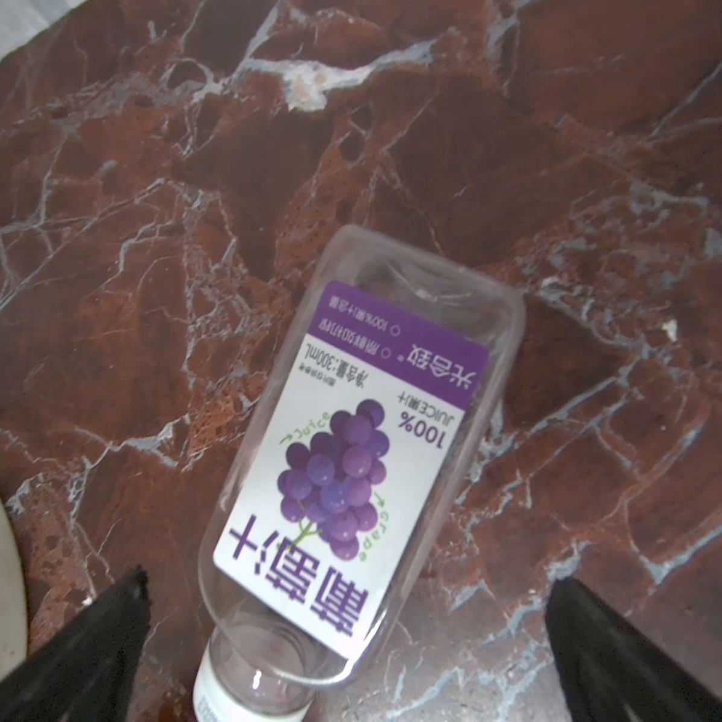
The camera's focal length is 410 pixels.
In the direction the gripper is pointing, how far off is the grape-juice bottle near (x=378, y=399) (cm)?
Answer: 4.4 cm
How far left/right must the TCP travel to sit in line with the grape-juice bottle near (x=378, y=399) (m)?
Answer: 0.013 m right
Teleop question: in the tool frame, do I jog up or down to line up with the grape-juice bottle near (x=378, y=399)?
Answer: up
